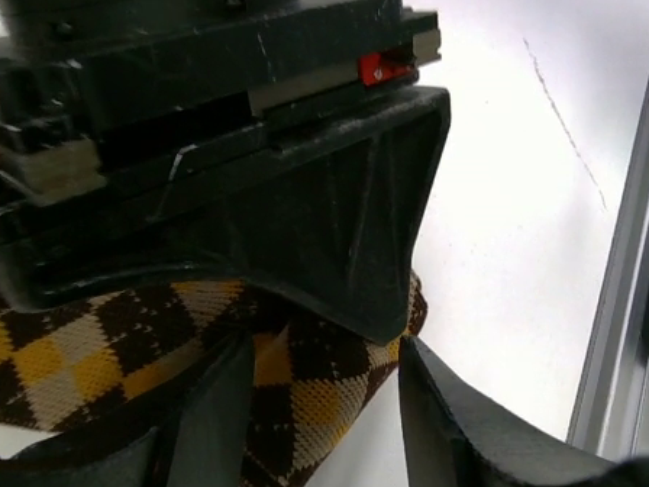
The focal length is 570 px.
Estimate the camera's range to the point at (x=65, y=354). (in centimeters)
16.4
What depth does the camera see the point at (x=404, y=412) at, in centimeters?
13.7
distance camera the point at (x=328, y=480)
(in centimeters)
19.0
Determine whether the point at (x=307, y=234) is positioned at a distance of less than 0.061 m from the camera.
No.
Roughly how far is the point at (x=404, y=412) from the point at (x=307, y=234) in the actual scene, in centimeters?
5.0
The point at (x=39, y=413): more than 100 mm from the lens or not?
Yes.
